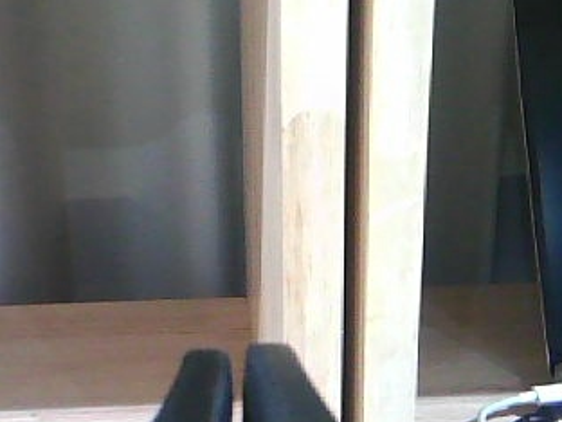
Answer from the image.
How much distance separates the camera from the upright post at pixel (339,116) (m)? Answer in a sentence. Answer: From the viewpoint of this photo, the upright post at pixel (339,116) is 0.245 m away.
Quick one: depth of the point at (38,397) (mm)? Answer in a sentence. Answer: In camera coordinates, the point at (38,397) has a depth of 486 mm.
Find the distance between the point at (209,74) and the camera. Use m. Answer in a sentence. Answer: From the viewpoint of this photo, the point at (209,74) is 0.614 m away.
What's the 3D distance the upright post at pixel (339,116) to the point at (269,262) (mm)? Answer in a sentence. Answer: In the real scene, the upright post at pixel (339,116) and the point at (269,262) are separated by 90 mm, point to point.
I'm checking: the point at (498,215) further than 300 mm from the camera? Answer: Yes.
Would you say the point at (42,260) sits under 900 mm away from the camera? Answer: Yes.
